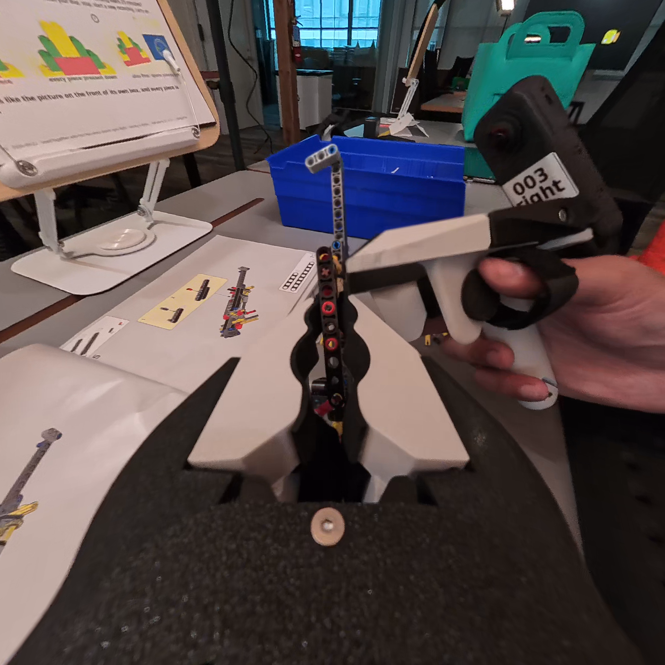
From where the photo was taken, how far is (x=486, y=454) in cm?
6.6

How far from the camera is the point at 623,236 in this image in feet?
2.683

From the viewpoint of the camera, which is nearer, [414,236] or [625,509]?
[414,236]

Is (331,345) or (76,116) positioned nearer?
(331,345)

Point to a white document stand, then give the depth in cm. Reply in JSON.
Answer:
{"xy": [108, 245], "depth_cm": 40.0}

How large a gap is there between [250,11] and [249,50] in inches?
19.16

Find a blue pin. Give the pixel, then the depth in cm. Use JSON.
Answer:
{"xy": [333, 149], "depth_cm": 15.2}

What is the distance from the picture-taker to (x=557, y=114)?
16.6 centimetres

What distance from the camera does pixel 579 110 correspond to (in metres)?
4.372

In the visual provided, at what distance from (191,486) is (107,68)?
444mm

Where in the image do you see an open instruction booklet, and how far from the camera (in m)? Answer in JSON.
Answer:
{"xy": [201, 298], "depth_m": 0.326}

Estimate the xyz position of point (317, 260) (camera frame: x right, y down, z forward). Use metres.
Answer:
(-0.007, -0.033, 0.127)

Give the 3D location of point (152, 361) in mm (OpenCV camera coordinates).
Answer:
(-165, 26, 256)

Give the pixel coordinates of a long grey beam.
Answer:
(338, 201)

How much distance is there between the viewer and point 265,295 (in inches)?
13.12

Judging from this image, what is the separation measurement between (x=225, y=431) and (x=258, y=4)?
282.68 inches

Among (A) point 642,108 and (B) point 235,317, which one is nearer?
(B) point 235,317

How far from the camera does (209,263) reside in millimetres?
384

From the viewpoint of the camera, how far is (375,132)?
1.046 m

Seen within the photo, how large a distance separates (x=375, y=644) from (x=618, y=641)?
0.036 meters

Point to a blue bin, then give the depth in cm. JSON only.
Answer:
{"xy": [378, 194], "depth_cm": 39.4}

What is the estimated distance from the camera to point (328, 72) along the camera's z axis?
14.449 feet
